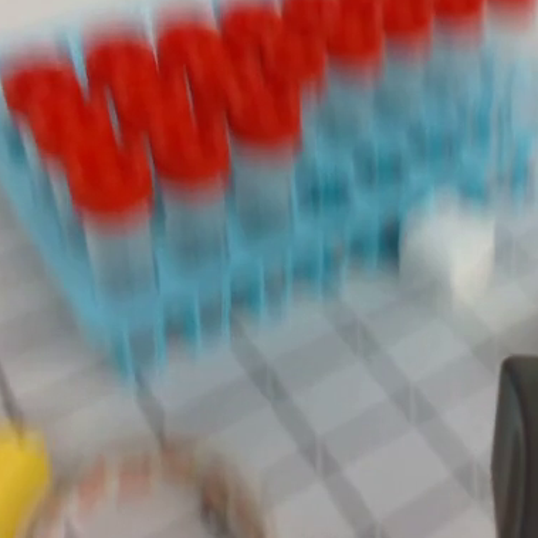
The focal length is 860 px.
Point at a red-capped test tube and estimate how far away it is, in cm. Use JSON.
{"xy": [110, 179], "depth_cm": 31.7}
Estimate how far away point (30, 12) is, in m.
0.544
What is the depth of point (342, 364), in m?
0.402
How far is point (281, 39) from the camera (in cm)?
39.7
